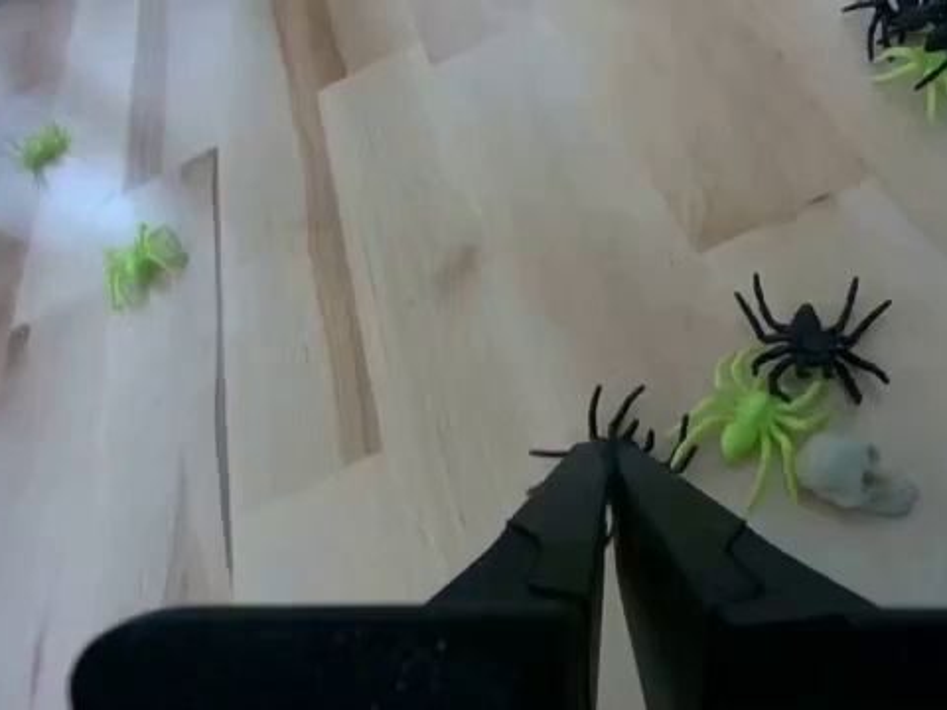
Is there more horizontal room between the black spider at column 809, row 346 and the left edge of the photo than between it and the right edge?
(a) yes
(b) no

(a)

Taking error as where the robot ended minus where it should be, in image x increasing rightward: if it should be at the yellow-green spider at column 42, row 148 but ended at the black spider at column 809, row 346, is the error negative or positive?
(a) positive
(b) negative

(a)

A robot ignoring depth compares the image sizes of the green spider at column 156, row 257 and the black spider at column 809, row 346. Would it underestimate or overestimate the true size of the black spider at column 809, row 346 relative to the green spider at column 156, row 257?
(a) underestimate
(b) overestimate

(b)

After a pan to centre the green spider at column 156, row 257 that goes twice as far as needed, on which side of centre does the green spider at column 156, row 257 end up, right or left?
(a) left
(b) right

(b)

